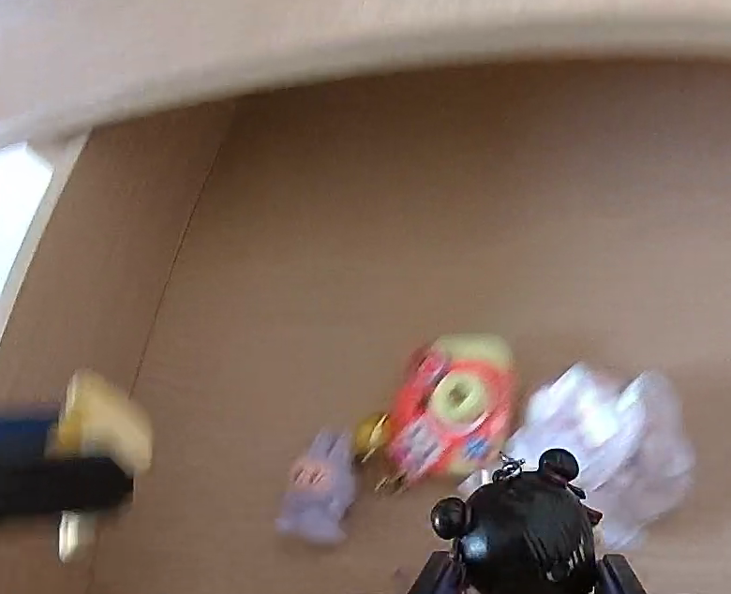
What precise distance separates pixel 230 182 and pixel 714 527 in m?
0.412

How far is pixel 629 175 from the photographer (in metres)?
0.392

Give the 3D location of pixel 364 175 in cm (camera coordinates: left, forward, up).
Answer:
(0.3, 47.5, 8.3)

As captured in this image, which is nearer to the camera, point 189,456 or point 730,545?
point 730,545

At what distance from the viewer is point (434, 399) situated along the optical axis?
360 millimetres

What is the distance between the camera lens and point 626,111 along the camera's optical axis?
414 millimetres

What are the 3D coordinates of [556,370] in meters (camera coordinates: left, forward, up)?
(-0.100, 0.355, -0.038)

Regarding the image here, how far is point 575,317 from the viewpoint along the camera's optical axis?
14.33 inches

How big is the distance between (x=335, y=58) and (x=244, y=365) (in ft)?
0.677

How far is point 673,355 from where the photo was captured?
13.11 inches

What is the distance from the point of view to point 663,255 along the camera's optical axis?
1.179 ft

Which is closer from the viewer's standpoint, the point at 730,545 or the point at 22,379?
the point at 730,545

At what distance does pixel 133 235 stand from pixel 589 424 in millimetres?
339

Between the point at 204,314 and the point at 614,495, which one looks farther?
the point at 204,314

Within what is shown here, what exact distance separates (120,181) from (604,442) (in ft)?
1.183

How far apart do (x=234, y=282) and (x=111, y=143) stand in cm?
13.4

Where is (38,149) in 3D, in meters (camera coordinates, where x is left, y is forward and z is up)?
(0.242, 0.463, 0.111)

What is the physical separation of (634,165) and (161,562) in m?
0.384

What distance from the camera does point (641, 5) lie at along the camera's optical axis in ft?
0.845

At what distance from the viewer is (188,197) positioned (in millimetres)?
529

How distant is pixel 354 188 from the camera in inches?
18.59
